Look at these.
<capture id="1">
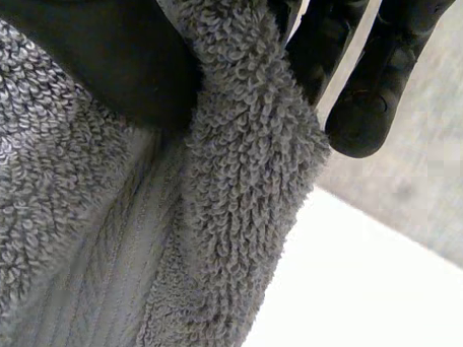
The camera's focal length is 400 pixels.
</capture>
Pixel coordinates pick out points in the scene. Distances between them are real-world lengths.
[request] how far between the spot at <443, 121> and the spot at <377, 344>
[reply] 340 mm
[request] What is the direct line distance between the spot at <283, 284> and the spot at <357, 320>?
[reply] 104 mm
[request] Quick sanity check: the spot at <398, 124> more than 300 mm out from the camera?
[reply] Yes
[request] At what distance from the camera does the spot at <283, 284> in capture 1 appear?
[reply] 532 mm
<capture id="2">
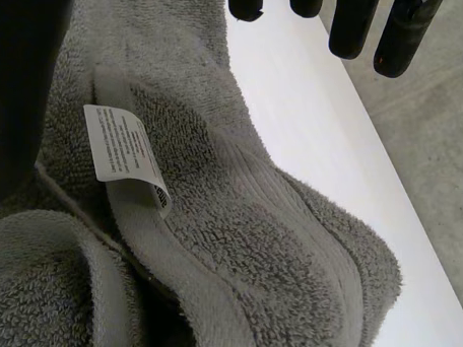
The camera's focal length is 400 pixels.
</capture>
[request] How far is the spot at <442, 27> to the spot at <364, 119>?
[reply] 181 mm
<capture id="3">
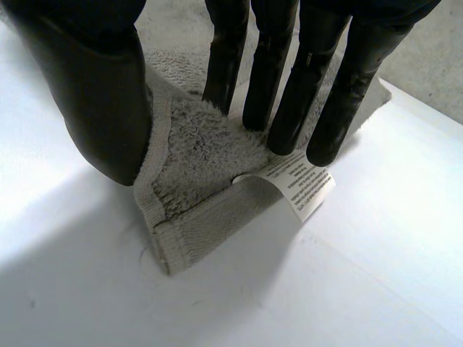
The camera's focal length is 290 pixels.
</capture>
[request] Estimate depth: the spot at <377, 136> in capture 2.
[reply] 661 mm
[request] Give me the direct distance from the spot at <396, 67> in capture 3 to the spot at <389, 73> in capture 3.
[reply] 16 mm
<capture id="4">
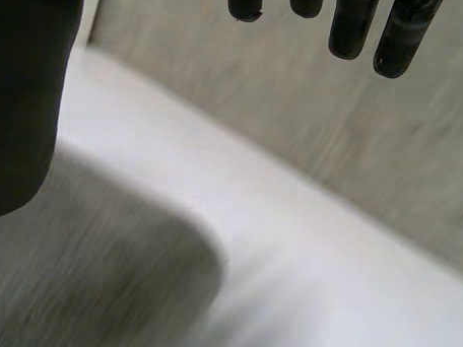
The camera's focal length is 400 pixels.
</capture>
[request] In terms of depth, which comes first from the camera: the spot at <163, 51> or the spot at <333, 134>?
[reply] The spot at <333, 134>
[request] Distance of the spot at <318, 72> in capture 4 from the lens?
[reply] 614 mm
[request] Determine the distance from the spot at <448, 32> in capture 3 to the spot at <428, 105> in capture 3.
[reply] 129 mm
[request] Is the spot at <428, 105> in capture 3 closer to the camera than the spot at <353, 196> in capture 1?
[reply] Yes
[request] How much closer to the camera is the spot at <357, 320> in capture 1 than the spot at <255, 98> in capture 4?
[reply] 157 mm
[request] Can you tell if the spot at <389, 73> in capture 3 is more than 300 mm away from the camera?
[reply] Yes
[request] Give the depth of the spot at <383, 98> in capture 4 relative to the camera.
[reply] 571 mm
